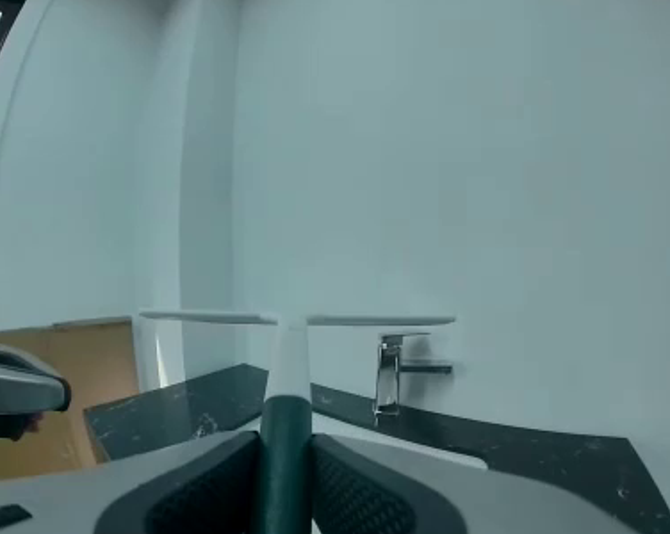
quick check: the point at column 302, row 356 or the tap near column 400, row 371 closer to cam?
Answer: point at column 302, row 356
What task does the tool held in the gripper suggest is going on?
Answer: Wiping or squeegeeing a bathroom surface
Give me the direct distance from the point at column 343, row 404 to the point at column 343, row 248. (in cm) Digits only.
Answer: 35.5
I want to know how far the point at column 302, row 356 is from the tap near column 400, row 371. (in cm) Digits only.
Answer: 42.6
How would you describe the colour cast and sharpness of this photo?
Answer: The photo has a cool bluish-green tint and looks slightly soft.
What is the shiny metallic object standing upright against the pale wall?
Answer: It is a chrome tap with a flat spout and a lever on top.
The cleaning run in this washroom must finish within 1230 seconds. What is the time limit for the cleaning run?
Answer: 1230 seconds
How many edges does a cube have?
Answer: Twelve edges
